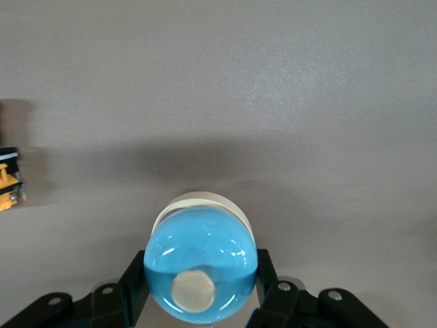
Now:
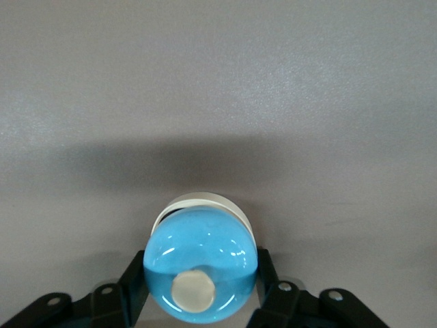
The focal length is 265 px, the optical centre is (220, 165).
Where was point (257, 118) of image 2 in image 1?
[284, 116]
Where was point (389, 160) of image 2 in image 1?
[392, 149]
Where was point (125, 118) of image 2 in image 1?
[177, 117]
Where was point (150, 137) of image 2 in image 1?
[197, 132]
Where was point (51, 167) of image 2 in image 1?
[115, 158]
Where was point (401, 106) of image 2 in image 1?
[402, 105]
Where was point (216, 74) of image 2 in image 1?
[251, 81]
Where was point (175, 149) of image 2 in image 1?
[217, 142]
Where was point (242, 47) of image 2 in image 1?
[272, 58]
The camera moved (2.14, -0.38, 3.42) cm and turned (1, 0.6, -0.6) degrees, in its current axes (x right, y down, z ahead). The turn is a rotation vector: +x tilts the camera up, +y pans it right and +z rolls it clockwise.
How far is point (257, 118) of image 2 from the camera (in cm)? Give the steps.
Match in image 1: (284, 116)
Lens distortion: small
Corrected for the turn = (284, 116) rotated by (-1, -0.6, 0.6) degrees = (281, 122)
Shift in x = 281 − 257 = 24 px
Pixels from centre = 281 − 220 = 61 px
Depth = (focal length × move right − pixels from centre × move ahead) ÷ shift = (265 × 2.14 − 61 × 3.42) ÷ 24 = (567.1 − 208.62) ÷ 24 = 358.48 ÷ 24 = 14.9 cm
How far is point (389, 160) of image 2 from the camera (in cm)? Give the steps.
Match in image 1: (392, 149)
Lens distortion: small
Corrected for the turn = (392, 149) rotated by (-1, -0.6, 0.6) degrees = (388, 156)
Shift in y = 156 − 160 = -4 px, too small to triangulate
Depth by eye ≈ 14.4 cm
